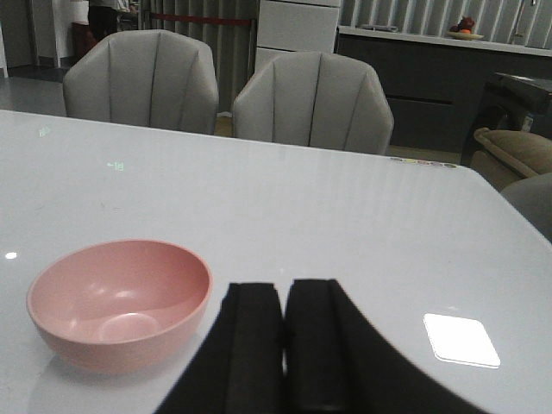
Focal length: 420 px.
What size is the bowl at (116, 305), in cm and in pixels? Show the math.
Physical size ~ 13.0 cm
Edge pixels: (40, 334), (210, 273)
Size in the image = sqrt((210 - 40)**2 + (334 - 273)**2) = 181 px
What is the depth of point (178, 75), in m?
1.359
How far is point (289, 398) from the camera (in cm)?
8.3
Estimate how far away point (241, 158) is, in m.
0.822
